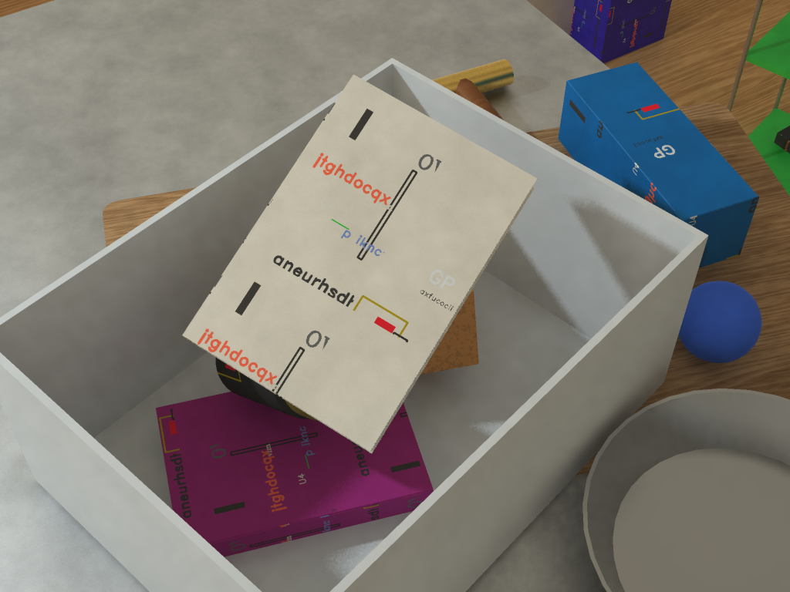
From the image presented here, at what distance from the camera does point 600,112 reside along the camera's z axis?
3.342 feet

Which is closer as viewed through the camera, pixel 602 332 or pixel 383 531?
pixel 602 332

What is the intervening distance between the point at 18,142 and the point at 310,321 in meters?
0.51

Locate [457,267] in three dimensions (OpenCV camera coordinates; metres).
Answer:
(0.042, -0.019, 0.745)

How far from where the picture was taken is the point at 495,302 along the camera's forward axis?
0.96 m

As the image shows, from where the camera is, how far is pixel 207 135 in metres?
1.11

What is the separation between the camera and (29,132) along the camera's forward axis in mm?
1113

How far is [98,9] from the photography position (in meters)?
1.25

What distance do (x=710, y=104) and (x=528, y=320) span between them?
1.177ft

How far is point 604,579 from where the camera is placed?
29.33 inches

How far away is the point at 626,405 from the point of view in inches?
33.67

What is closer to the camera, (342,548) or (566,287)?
(342,548)

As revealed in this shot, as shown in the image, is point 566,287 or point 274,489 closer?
point 274,489

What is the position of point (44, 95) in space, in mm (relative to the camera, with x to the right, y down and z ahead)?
(-362, -207, 1152)

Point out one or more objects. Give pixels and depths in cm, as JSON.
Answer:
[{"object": "book", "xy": [281, 472], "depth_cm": 81.9}]

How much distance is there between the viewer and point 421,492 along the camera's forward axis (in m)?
0.81

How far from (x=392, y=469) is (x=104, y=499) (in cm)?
21.2

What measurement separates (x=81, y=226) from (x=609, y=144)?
488 millimetres
